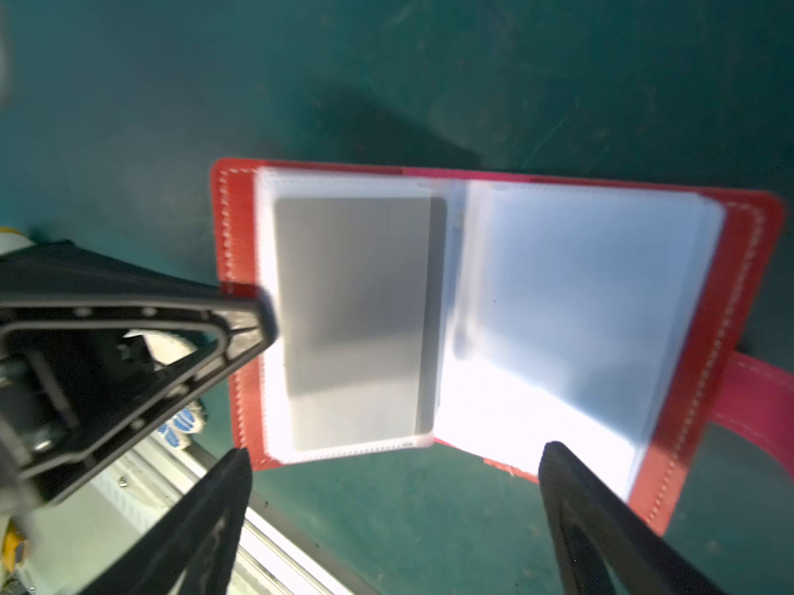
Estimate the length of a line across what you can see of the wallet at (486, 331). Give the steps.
True size ~ 10.1 cm
Endpoints: (478, 456), (498, 173)
Apparent size = sqrt((498 - 478)**2 + (456 - 173)**2) = 284 px
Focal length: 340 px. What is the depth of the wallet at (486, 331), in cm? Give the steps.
Depth = focal length * true size / apparent size = 340 * 10.1 / 284 = 12.1 cm
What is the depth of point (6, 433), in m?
0.09
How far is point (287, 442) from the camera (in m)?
0.12
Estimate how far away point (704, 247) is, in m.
0.09
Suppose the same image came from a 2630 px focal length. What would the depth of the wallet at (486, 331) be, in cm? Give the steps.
Depth = focal length * true size / apparent size = 2630 * 10.1 / 284 = 93.5 cm
